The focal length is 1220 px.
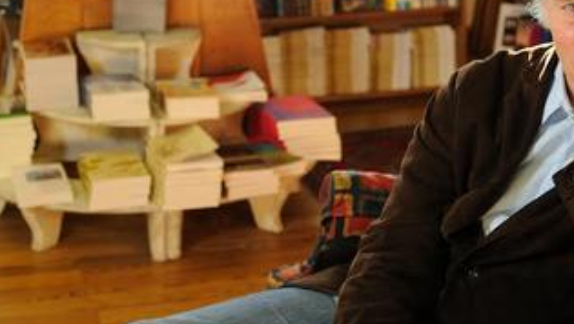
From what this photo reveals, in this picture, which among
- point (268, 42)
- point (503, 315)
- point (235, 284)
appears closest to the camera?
point (503, 315)

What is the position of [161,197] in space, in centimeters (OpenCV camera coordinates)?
(-35, 10, 337)

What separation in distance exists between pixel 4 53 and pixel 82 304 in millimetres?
1511

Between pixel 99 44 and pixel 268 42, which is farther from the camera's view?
pixel 268 42

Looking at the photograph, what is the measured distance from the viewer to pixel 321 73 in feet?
15.7

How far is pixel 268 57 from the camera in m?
4.66

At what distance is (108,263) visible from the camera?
341cm

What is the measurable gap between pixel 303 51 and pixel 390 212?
2.99m

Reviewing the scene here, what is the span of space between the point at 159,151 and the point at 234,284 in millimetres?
437

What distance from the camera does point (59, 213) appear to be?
3.50 meters

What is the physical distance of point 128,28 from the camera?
138 inches

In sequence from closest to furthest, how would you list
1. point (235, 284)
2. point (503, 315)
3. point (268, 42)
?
point (503, 315)
point (235, 284)
point (268, 42)

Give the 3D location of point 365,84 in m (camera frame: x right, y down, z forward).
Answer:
(0.31, -0.31, 4.86)

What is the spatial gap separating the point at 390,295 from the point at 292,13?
122 inches

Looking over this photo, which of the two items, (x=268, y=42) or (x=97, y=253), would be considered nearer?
(x=97, y=253)

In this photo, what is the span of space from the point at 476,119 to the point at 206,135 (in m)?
1.80

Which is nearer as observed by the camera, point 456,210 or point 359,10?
point 456,210

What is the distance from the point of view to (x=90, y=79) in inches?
135

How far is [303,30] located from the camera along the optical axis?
4.75 meters

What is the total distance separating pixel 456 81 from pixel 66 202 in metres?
1.82

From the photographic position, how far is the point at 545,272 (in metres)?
1.64

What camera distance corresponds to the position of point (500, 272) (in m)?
1.68

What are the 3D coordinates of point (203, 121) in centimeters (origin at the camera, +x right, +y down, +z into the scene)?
(-25, -12, 358)
